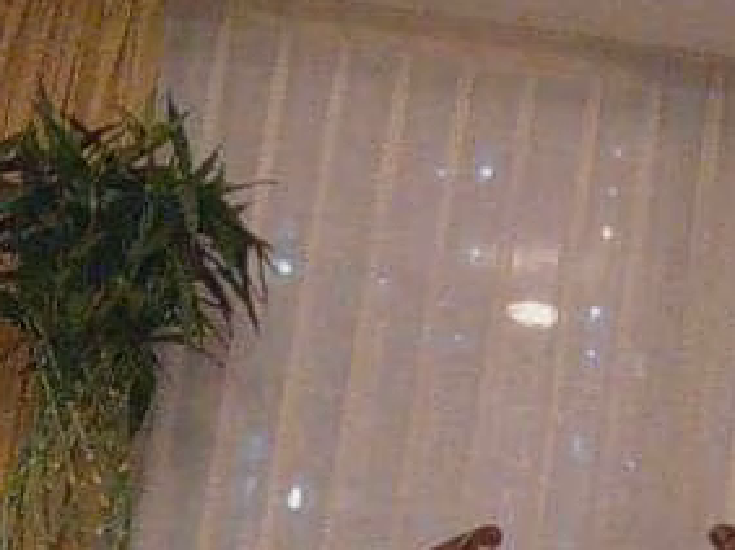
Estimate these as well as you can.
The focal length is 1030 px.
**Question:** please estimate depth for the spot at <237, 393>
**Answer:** 314.9 cm, roughly.

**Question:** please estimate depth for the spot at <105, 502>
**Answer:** 234.5 cm, roughly.

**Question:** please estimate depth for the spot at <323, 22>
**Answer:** 334.7 cm, roughly.

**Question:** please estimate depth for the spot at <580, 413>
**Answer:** 300.4 cm, roughly.

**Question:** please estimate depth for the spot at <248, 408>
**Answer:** 313.5 cm, roughly.

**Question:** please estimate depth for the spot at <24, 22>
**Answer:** 330.3 cm, roughly.

